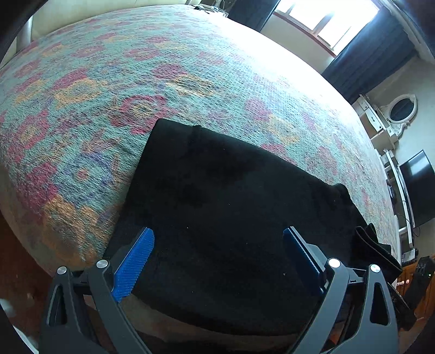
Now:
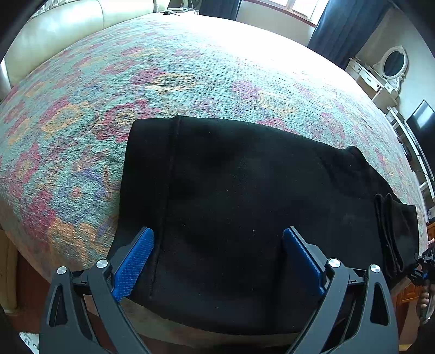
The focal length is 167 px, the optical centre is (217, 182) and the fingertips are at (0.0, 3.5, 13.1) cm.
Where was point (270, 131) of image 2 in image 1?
[272, 157]
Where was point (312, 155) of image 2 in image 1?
[304, 185]
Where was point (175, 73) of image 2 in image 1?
[196, 77]
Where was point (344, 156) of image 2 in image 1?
[331, 192]
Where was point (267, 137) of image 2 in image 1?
[269, 162]
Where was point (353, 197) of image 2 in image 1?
[332, 229]
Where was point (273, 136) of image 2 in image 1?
[274, 162]
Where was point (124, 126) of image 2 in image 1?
[140, 119]
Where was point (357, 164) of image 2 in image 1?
[341, 200]
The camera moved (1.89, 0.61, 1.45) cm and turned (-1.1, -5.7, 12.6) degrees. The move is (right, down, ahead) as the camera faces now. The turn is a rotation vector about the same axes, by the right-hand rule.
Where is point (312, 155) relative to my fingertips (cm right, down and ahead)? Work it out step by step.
Match in image 1: (304, 185)
Lens distortion: too large to triangulate
Depth by eye: about 14.5 cm
Right of the camera: about 9.4 cm
Down from the camera: about -2.7 cm
From the fingertips = (right, down, depth) - fingertips = (9.4, -2.7, 14.5) - (0.0, 3.5, 13.1) = (9.4, -6.2, 1.4) cm
Would the fingertips close on that exact spot? no
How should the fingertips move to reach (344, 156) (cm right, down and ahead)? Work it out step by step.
Match in image 1: (331, 192)
Lens distortion: too large to triangulate
Depth by eye: about 16.0 cm
Right of the camera: about 15.7 cm
Down from the camera: about -3.2 cm
From the fingertips = (right, down, depth) - fingertips = (15.7, -3.2, 16.0) - (0.0, 3.5, 13.1) = (15.7, -6.7, 2.9) cm
Would the fingertips close on that exact spot? no
